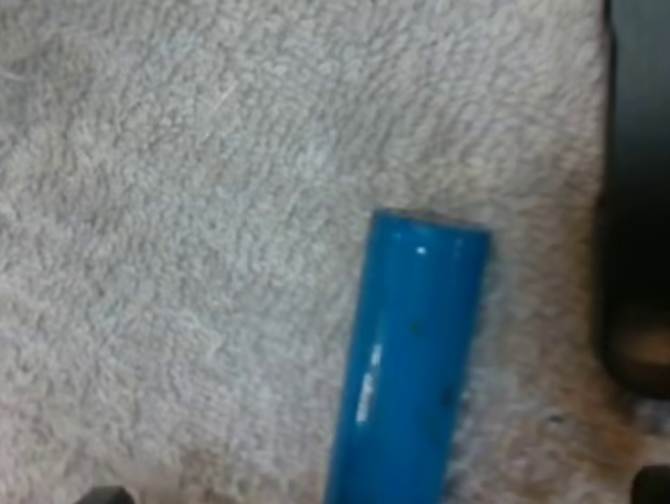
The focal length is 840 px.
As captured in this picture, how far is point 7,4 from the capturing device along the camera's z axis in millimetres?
148

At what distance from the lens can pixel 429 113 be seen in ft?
0.43

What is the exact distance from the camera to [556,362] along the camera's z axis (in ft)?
0.42

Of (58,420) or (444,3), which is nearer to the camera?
(444,3)

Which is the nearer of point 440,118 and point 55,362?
point 440,118

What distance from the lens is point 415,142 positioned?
131 mm

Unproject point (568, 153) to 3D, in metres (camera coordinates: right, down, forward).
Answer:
(0.035, -0.014, 0.124)

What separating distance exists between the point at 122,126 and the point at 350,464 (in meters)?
0.07

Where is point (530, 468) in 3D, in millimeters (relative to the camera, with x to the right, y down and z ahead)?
(30, 34, 130)

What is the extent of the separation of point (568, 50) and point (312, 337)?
59mm

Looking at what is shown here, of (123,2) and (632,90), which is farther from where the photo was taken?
(123,2)

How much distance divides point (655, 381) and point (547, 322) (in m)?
0.02

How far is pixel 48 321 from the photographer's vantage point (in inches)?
5.97

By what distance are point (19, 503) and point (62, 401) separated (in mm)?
23

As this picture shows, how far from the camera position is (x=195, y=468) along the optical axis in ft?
0.48

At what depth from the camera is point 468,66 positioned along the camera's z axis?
0.13m

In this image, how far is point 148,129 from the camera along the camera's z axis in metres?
0.14
